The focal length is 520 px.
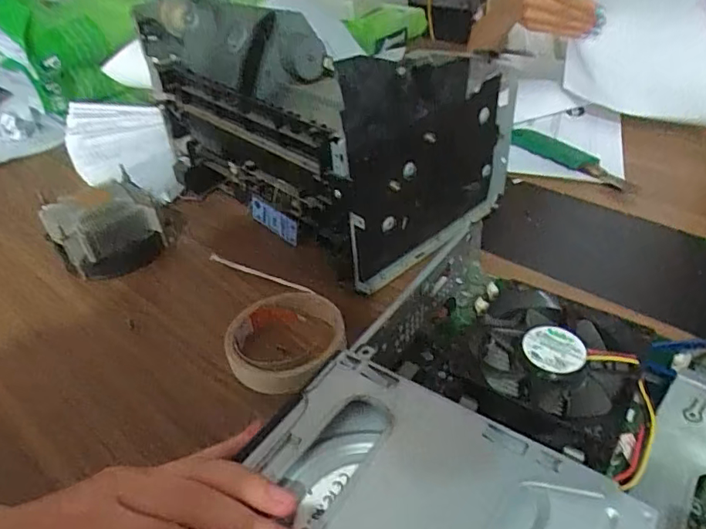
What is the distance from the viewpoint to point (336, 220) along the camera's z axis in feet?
1.433

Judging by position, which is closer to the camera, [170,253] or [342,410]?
[342,410]

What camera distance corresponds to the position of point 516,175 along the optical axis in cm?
58.1

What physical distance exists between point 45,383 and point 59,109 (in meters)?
0.464

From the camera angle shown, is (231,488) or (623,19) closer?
(231,488)

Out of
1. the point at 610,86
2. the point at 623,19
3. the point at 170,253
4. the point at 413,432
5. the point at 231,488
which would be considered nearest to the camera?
the point at 231,488

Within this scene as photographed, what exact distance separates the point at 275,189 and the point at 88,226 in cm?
17.2

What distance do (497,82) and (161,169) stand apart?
402mm

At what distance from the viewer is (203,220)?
0.572 meters

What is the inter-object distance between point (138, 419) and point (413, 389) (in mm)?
218

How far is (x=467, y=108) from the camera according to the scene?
1.458 feet

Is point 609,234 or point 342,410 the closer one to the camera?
point 342,410

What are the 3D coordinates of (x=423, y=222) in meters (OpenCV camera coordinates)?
(0.064, -0.038, 0.467)

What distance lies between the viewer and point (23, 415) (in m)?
0.387

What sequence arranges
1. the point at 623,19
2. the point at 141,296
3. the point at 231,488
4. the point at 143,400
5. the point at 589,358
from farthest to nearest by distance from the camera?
1. the point at 623,19
2. the point at 141,296
3. the point at 143,400
4. the point at 589,358
5. the point at 231,488

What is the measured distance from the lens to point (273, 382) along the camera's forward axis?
0.374 metres

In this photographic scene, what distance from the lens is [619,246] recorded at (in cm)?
50.2

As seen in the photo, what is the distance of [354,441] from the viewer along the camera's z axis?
0.247 m

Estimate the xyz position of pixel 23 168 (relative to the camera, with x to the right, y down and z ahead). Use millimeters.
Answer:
(-429, -126, 711)

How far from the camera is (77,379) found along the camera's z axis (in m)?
0.409

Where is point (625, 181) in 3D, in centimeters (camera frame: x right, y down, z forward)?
(30.8, -9.4, 56.5)

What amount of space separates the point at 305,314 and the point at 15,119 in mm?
608

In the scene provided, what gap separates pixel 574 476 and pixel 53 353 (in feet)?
1.309
